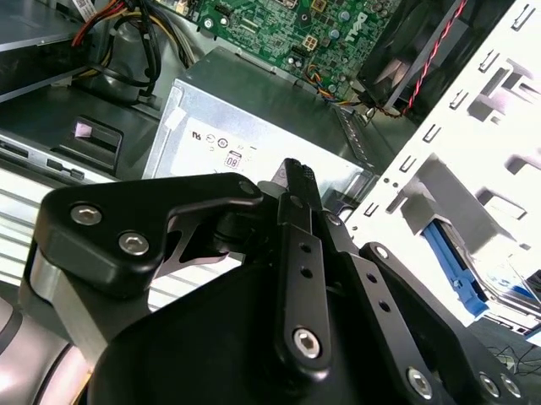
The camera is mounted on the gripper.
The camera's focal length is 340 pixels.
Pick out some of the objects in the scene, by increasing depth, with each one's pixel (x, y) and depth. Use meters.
- black cooling fan: [390, 72]; 0.216 m
- black cable bundle: [149, 14]; 0.295 m
- green circuit board: [336, 37]; 0.298 m

